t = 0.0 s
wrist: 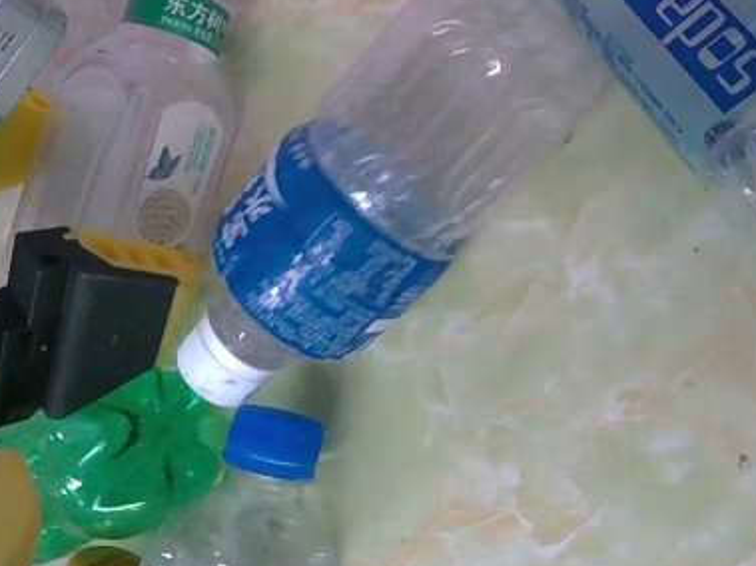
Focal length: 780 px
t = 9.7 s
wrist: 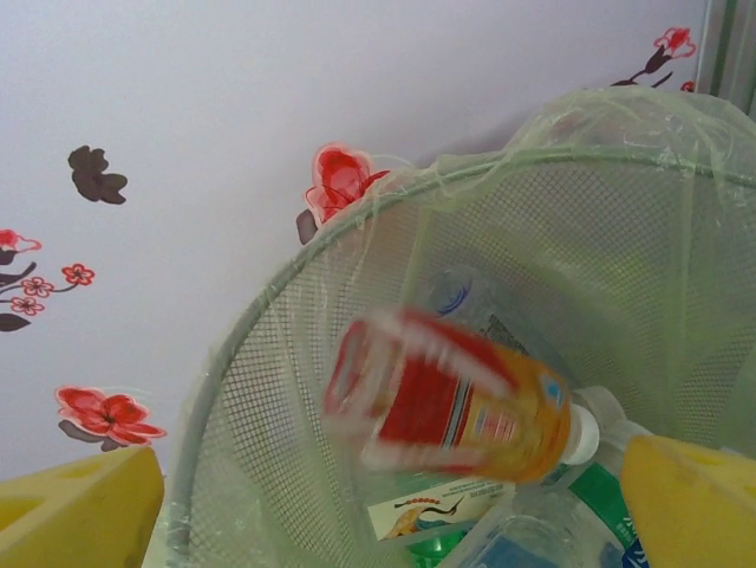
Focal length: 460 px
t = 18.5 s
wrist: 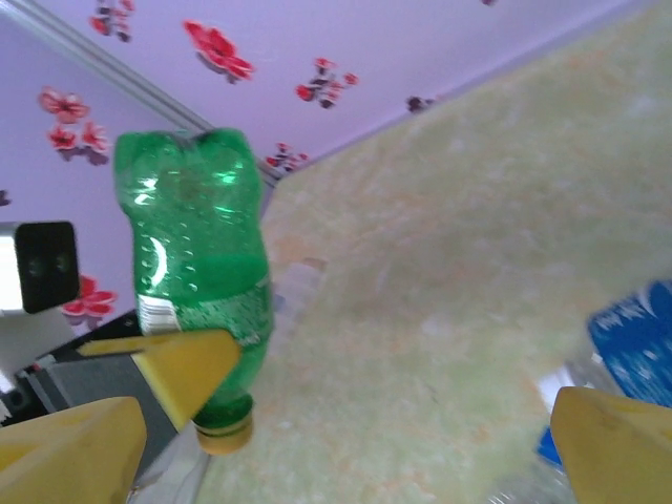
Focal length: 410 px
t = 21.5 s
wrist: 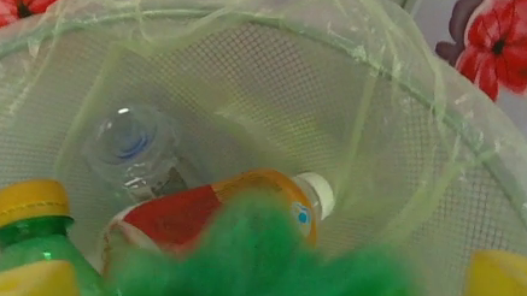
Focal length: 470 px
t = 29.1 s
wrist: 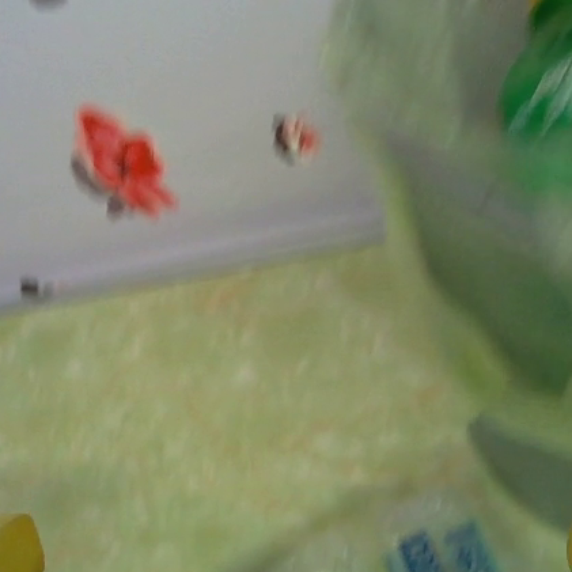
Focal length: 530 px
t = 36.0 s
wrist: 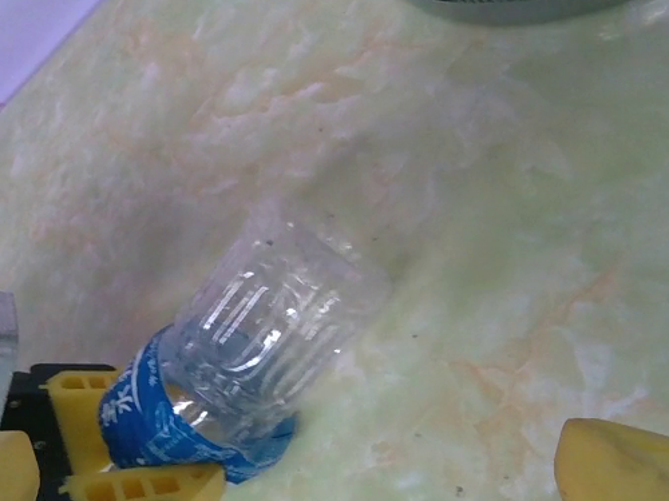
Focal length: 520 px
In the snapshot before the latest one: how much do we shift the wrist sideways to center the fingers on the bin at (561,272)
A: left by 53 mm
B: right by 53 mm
B
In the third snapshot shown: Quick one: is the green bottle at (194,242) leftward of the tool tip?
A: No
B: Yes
B
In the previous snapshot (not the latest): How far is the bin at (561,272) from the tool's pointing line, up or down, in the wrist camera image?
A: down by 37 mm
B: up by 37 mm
B
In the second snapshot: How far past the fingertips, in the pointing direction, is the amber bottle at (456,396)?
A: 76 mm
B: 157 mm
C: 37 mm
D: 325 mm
A
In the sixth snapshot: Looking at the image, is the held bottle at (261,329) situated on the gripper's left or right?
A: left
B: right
A
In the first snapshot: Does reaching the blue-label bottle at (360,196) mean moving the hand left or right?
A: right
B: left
B
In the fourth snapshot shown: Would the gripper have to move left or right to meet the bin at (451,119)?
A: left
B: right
B
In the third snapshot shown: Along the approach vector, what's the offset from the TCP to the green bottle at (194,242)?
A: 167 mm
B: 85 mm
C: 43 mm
B
